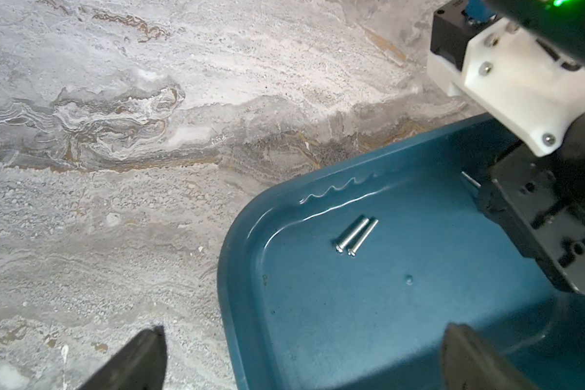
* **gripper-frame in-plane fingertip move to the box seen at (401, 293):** right by 7.1 centimeters and down by 10.4 centimeters
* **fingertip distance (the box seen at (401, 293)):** 16.5 centimeters
